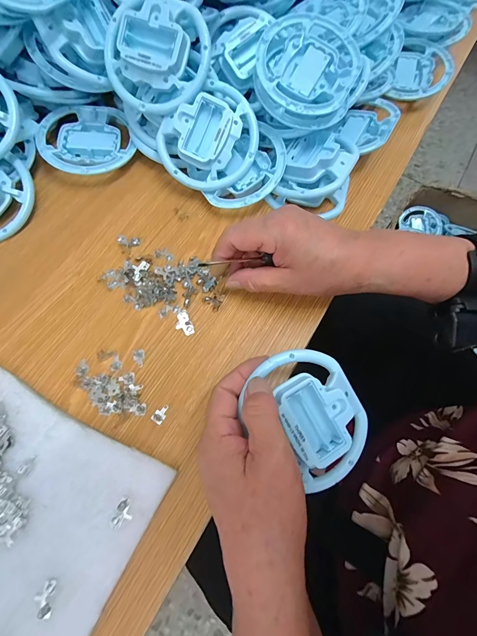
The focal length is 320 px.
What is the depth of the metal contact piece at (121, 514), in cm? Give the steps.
Edges: (127, 498), (114, 528)
True size ≈ 2.4 cm
Size in pixels = √((127 − 114)² + (528 − 498)²) = 33 px
Depth = focal length × true size / size in pixels = 320 × 2.4 / 33 = 23.3 cm
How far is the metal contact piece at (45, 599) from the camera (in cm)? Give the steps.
Edges: (49, 578), (42, 620)
True size ≈ 2.9 cm
Size in pixels = √((49 − 42)² + (620 − 578)²) = 43 px
Depth = focal length × true size / size in pixels = 320 × 2.9 / 43 = 21.6 cm
